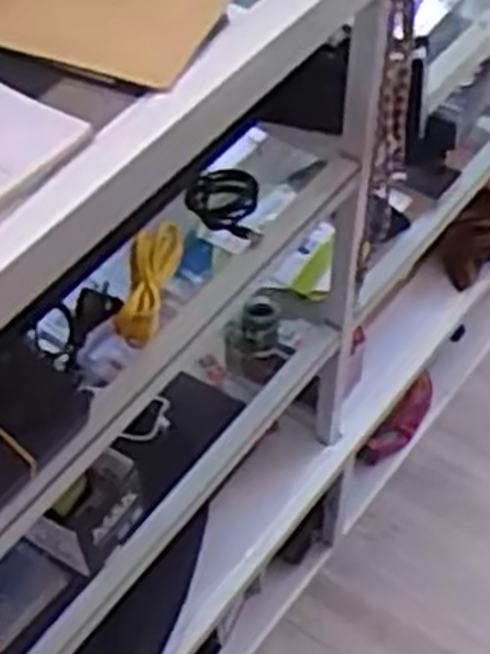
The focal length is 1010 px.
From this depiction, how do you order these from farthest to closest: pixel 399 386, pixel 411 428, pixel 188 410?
pixel 411 428
pixel 399 386
pixel 188 410

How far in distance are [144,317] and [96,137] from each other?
220mm

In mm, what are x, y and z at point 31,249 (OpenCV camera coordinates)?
(-118, -41, 574)

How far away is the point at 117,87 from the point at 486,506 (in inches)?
46.72

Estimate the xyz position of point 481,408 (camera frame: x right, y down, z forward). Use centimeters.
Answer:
(41.0, 14.3, 173.0)

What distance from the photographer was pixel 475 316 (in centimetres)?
176.0

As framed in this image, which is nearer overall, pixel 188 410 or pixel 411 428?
pixel 188 410

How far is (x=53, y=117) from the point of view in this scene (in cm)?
61.1

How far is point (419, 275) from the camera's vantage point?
1.517m

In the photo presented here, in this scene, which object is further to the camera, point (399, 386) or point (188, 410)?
point (399, 386)

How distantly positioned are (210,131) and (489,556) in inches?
44.46

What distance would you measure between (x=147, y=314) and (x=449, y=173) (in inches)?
24.60

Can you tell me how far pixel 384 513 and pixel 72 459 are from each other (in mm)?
935

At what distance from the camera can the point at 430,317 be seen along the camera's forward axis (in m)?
1.461

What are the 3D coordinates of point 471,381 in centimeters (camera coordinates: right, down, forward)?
(39.3, 9.7, 174.0)

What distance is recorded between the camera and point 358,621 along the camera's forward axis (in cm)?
148.3

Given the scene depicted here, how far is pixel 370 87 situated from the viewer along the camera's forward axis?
2.949 feet

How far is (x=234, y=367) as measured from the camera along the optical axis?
1.354m

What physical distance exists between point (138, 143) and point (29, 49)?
0.100m

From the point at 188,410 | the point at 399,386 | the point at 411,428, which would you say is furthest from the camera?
the point at 411,428

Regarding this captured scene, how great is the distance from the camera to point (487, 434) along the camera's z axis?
67.06 inches

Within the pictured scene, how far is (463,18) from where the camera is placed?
118.7cm
